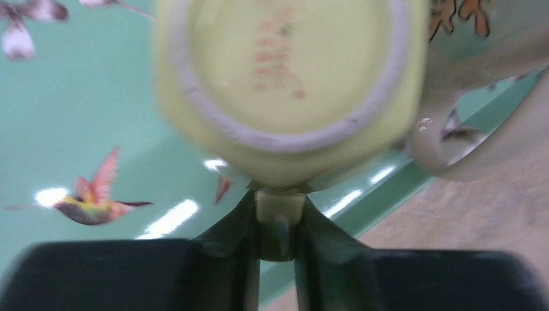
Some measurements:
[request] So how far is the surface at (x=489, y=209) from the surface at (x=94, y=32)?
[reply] 10.7 inches
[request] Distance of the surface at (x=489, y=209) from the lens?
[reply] 7.3 inches
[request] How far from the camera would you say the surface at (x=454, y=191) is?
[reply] 7.3 inches
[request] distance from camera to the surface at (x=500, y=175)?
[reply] 7.3 inches
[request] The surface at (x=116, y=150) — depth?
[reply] 6.6 inches
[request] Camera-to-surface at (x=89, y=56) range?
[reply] 6.4 inches
